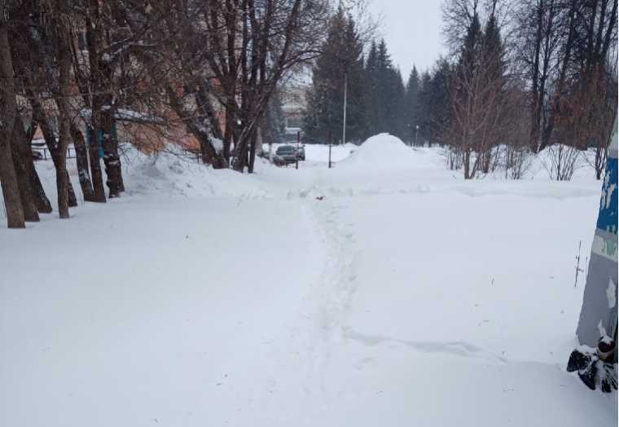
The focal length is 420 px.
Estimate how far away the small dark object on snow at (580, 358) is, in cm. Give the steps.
Opposite edges: (567, 360), (591, 360)
Physical size ≈ 15.6 cm
Size in the image = 591 - 567 = 24 px
Depth = focal length × physical size / size in the image = 420 × 15.6 / 24 = 273.0 cm
